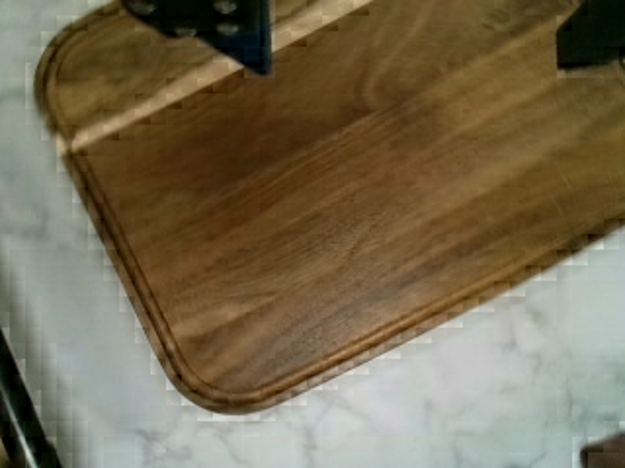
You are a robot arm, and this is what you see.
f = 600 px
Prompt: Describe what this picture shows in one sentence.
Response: A brown wooden board with rounded corners and a groove along its edge lies on a white marbled surface, with dark gripper parts reaching in from the top.

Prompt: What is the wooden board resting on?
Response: A white marbled surface

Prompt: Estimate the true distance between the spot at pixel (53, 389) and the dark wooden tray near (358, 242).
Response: 23.4 cm

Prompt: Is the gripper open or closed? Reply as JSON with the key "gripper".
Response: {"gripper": "open"}

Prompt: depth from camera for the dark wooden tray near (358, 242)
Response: 41.5 cm

